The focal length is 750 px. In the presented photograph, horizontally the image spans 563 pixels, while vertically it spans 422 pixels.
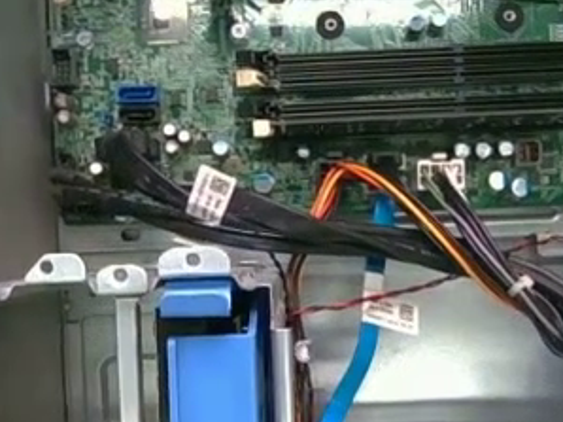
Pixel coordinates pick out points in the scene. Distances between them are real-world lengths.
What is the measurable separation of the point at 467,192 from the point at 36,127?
180 millimetres

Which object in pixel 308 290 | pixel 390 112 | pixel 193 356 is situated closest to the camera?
pixel 193 356

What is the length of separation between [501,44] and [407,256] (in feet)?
0.356

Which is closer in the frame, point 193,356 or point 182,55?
point 193,356

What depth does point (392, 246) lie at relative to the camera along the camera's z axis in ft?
0.873

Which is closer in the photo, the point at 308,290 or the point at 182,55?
the point at 308,290

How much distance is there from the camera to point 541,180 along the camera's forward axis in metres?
0.321

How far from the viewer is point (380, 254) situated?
0.268m

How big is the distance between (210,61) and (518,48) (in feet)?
0.422

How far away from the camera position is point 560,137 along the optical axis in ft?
1.058

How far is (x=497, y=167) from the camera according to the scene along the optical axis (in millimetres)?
320

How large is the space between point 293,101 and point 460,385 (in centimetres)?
14.7

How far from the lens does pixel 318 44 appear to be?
12.82 inches

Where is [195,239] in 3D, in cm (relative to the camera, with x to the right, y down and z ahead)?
(-3.1, 1.0, 26.7)

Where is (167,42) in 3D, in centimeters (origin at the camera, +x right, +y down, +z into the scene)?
(-4.9, -7.2, 32.5)

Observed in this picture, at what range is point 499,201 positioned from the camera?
1.052 ft

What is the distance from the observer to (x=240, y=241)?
0.263m

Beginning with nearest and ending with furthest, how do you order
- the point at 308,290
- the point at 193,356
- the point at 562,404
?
the point at 193,356 < the point at 308,290 < the point at 562,404

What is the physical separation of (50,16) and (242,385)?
0.701 ft

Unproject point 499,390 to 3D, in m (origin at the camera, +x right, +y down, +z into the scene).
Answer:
(0.099, 0.082, 0.337)

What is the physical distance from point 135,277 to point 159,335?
16 millimetres

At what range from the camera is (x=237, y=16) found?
326 mm

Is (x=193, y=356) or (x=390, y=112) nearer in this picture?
(x=193, y=356)
